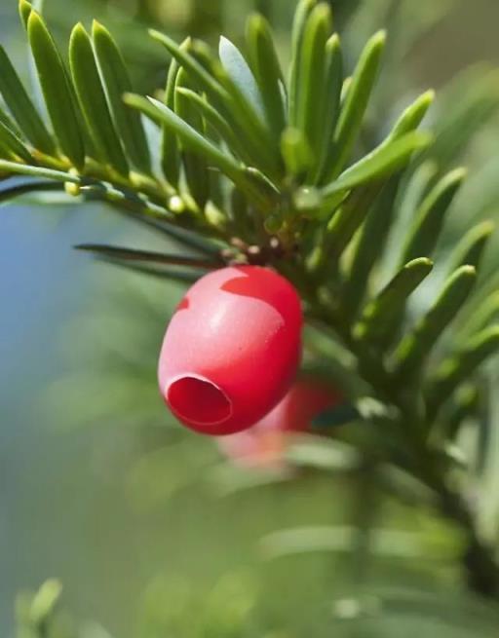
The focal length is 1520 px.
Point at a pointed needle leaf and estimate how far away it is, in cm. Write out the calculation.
Position in the image: (57, 91)
Endpoints: (31, 11), (80, 168)
Size in pixels = sqrt((80 - 31)**2 + (168 - 11)**2) = 164 px
True size ~ 1.1 cm
Depth = focal length * true size / size in pixels = 1520 * 1.1 / 164 = 10.2 cm
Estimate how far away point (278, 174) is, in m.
0.100
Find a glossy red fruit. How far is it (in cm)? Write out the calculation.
Position in the image: (230, 350)
Endpoints: (193, 428), (267, 268)
Size in pixels = sqrt((267 - 193)**2 + (428 - 268)**2) = 176 px
True size ~ 1.2 cm
Depth = focal length * true size / size in pixels = 1520 * 1.2 / 176 = 10.4 cm
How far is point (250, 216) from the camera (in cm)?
11.3
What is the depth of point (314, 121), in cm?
9.6
